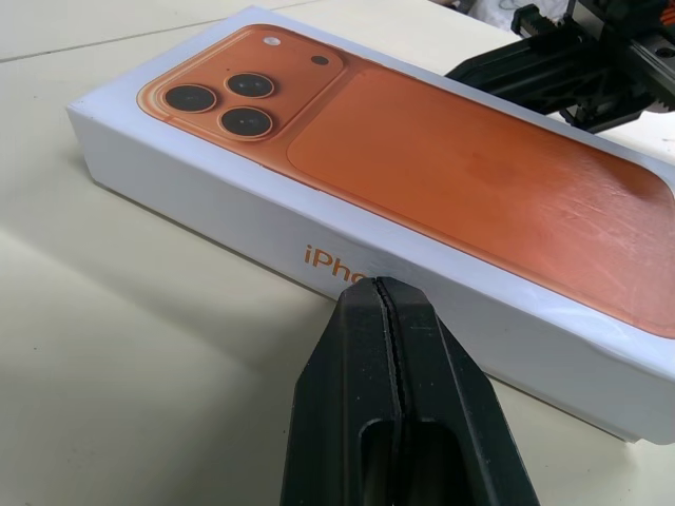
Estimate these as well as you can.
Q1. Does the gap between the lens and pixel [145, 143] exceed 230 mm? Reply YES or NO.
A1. NO

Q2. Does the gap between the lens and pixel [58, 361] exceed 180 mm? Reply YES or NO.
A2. NO

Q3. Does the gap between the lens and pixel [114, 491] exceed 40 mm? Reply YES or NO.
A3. YES

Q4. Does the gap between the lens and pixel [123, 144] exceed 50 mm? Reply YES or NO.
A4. YES

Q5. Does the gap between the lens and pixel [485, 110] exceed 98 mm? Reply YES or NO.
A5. YES

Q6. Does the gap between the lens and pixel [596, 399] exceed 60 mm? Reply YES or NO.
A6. YES

